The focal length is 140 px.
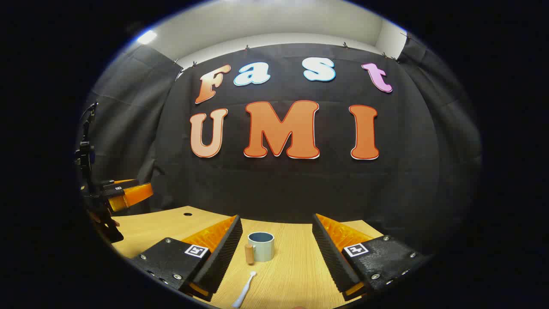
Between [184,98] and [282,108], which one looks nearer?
[282,108]

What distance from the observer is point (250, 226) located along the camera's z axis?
582 mm

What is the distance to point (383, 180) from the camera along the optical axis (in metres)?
0.536

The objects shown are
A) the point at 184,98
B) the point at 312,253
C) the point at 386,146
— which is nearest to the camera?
the point at 312,253

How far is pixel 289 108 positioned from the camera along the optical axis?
62.1 centimetres

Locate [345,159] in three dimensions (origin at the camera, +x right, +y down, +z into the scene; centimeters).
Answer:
(32.6, 0.9, 57.6)

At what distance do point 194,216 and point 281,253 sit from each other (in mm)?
523

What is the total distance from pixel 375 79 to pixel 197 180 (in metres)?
1.331

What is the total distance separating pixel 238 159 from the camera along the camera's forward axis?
2.195 ft

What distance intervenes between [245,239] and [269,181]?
0.325m

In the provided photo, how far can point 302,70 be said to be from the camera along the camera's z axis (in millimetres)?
631

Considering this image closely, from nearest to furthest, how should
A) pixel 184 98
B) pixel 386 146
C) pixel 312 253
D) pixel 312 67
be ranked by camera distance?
1. pixel 312 253
2. pixel 386 146
3. pixel 312 67
4. pixel 184 98

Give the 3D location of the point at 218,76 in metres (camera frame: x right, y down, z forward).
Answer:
(-0.384, -0.624, 0.713)

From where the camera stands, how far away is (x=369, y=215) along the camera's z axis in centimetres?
55.3

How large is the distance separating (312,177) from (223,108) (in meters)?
0.624

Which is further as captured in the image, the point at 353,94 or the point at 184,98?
the point at 184,98

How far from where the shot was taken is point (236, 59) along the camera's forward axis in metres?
0.713

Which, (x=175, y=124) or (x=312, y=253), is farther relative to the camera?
(x=175, y=124)

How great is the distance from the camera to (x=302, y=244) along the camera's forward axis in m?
0.407

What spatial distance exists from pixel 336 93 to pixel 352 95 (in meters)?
0.094

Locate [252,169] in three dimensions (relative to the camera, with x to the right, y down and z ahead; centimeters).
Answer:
(-11.0, 6.4, 65.8)

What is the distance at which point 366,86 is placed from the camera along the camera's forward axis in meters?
0.556

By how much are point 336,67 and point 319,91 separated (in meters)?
0.273
